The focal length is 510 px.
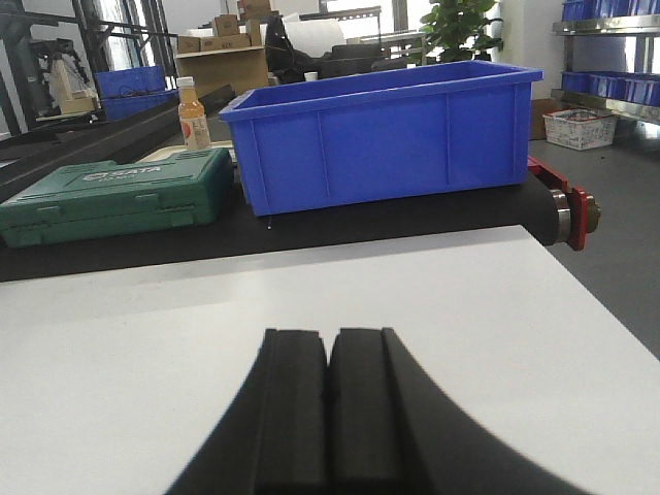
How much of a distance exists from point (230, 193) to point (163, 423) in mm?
541

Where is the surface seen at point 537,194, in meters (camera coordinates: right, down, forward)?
(0.312, -0.056, 0.769)

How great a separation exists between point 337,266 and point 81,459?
374mm

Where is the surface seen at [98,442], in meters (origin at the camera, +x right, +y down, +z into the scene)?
(-0.194, 0.178, 0.434)

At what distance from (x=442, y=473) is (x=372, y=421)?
20 mm

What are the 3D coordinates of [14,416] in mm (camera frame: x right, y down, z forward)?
(-293, 172, 480)

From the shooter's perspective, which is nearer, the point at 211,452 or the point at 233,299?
the point at 211,452

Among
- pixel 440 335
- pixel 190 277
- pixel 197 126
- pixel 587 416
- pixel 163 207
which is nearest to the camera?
pixel 587 416

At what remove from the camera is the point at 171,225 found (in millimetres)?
803

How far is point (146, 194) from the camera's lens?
31.05 inches

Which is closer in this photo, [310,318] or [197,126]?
[310,318]

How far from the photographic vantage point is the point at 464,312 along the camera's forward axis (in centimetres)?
55.1

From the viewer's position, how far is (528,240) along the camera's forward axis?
69.6 centimetres

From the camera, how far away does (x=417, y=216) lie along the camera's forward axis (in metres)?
0.777

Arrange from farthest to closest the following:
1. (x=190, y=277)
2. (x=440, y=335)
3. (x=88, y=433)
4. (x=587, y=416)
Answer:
1. (x=190, y=277)
2. (x=440, y=335)
3. (x=88, y=433)
4. (x=587, y=416)

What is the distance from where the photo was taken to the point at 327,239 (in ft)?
2.534

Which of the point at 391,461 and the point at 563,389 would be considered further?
the point at 563,389

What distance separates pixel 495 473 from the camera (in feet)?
0.229

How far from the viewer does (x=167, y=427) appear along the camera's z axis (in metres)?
0.442

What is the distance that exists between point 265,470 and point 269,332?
4.1cm

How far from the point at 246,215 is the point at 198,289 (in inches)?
7.35

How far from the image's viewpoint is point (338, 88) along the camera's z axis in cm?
103.9

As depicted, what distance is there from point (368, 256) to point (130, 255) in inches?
14.72
